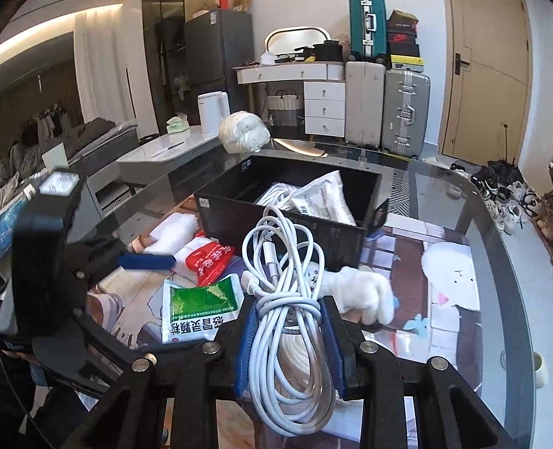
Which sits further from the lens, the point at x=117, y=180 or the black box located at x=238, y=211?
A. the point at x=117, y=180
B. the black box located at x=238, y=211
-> A
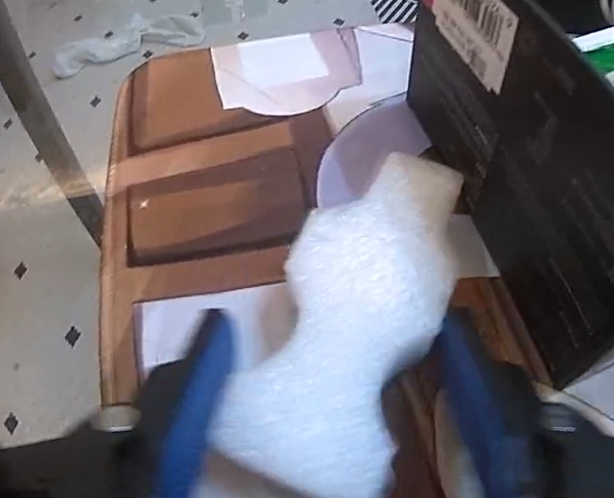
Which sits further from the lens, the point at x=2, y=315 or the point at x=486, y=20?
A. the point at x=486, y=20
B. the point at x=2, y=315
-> B
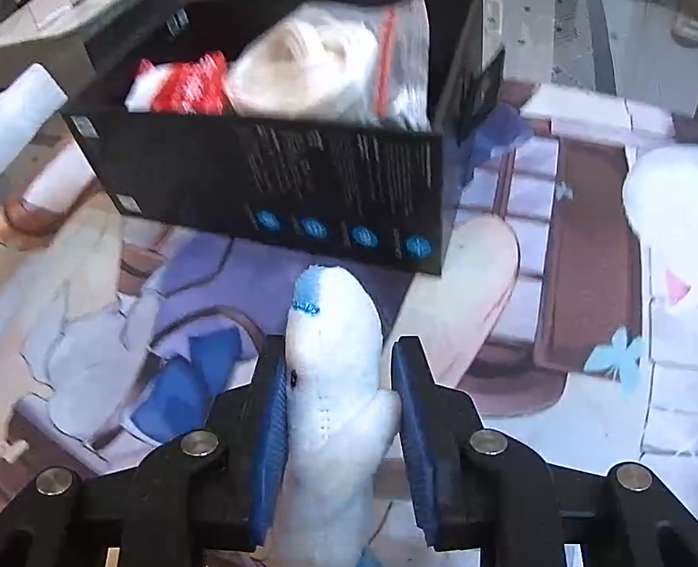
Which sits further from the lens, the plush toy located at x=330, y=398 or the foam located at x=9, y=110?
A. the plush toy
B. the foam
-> B
